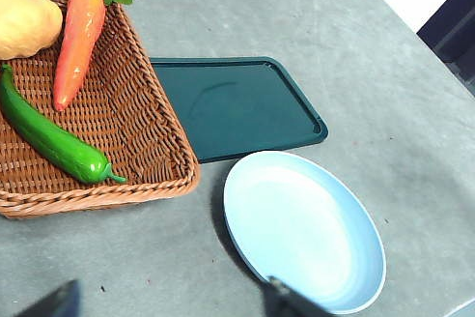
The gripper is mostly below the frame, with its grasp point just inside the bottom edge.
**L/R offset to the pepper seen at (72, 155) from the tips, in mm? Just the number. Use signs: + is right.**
-86

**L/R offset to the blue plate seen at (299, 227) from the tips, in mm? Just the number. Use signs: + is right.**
+140

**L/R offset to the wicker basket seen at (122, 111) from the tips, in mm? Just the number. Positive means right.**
-54

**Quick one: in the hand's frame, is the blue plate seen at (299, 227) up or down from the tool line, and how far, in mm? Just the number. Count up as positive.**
-125

